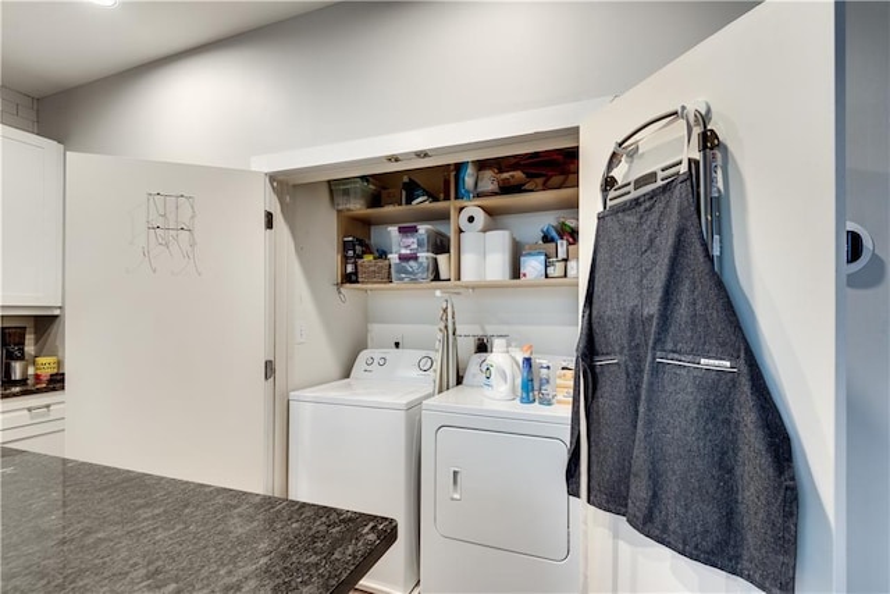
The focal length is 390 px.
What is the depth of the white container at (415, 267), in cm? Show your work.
Opposite edges: (390, 268), (436, 267)
Real size ≈ 26.5 cm
Apparent size = √((436 − 390)² + (268 − 267)²) = 46 px
Distance = focal length × real size / apparent size = 390 × 26.5 / 46 = 224.7 cm
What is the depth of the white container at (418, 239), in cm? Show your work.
Opposite edges: (390, 239), (449, 239)
Real size ≈ 34.5 cm
Apparent size = 449 − 390 = 59 px
Distance = focal length × real size / apparent size = 390 × 34.5 / 59 = 228.1 cm
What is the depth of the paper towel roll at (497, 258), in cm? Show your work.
Opposite edges: (498, 229), (498, 281)
Real size ≈ 27.0 cm
Apparent size = 281 − 229 = 52 px
Distance = focal length × real size / apparent size = 390 × 27.0 / 52 = 202.5 cm
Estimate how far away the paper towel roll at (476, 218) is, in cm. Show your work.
Opposite edges: (458, 219), (491, 219)
Real size ≈ 18.1 cm
Apparent size = 491 − 458 = 33 px
Distance = focal length × real size / apparent size = 390 × 18.1 / 33 = 213.9 cm
